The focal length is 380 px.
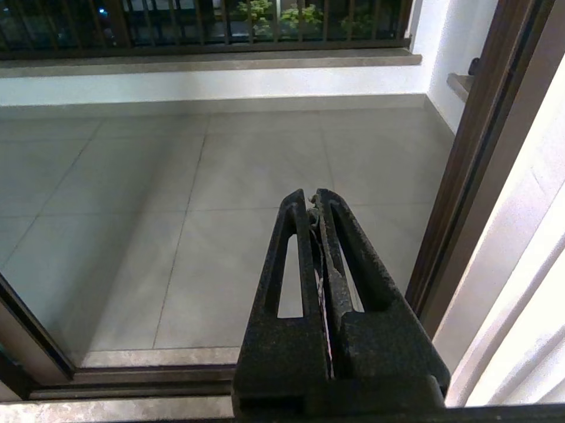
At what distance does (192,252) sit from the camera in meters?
1.335

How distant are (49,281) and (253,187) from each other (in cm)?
82.6

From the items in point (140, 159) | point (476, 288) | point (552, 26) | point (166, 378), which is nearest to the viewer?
point (552, 26)

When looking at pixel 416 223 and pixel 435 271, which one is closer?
pixel 435 271

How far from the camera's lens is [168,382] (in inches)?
38.41

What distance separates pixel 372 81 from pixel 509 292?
1.901 meters

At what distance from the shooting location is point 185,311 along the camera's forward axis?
1.168m

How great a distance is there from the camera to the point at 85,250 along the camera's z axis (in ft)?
4.413

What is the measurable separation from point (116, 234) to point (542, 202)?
134.2cm

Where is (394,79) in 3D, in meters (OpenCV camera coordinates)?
(0.646, -0.769, 2.186)

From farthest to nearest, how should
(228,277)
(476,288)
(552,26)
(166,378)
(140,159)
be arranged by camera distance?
(140,159), (228,277), (166,378), (476,288), (552,26)

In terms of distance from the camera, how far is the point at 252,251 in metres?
1.340

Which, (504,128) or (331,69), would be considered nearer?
(504,128)

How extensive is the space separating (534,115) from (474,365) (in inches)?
17.40

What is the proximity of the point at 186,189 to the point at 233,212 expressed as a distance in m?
0.263

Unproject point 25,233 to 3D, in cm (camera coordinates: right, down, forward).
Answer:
(-95.7, 8.2, 138.8)

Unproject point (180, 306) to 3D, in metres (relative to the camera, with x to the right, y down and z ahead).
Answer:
(-0.320, 0.298, 1.179)

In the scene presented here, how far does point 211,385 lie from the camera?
972 mm

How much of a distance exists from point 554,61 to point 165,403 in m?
1.051

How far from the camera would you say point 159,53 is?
2.240 metres

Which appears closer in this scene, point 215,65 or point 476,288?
point 476,288

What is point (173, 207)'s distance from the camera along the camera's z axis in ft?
4.982

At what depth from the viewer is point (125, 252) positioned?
1.344 meters
